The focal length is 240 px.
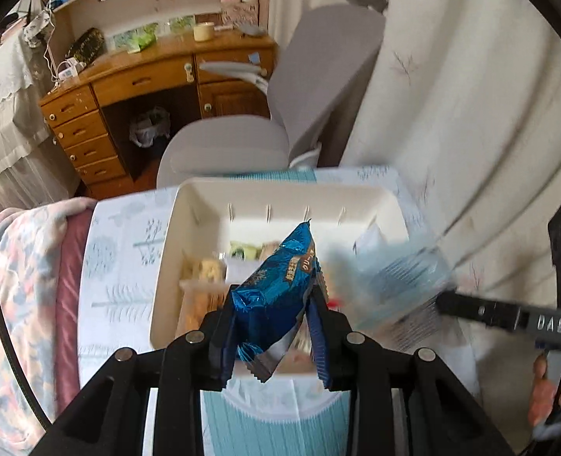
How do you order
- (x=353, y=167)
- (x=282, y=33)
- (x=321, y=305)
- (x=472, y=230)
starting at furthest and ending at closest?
(x=282, y=33) → (x=353, y=167) → (x=472, y=230) → (x=321, y=305)

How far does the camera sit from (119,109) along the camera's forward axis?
3.248 ft

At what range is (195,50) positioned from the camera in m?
0.72

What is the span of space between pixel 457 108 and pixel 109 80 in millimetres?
1187

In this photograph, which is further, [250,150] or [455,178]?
[250,150]

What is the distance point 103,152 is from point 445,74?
4.629 ft

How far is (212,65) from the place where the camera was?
0.69 m

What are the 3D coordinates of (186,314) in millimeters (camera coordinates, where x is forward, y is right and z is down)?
(253, -110, 101)

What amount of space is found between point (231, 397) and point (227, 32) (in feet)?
4.39

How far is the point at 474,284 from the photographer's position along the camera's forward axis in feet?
0.94

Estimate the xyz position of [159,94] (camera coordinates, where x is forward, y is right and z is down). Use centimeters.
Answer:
(120.0, -74.8, -84.4)

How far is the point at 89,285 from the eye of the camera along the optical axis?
292 mm

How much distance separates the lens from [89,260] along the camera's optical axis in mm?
313

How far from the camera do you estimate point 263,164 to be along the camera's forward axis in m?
0.44

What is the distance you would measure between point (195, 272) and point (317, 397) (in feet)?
0.74

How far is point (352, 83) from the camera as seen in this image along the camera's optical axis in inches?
13.94

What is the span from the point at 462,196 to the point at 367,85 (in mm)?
257

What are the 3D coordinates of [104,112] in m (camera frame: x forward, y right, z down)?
(0.824, -0.838, -0.561)

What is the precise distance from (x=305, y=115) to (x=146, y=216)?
15.16 inches

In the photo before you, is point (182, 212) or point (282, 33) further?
point (282, 33)

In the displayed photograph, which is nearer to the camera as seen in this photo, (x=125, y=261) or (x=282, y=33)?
(x=125, y=261)

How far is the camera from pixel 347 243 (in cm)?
37.0

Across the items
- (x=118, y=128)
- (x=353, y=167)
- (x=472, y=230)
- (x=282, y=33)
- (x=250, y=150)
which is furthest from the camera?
(x=118, y=128)
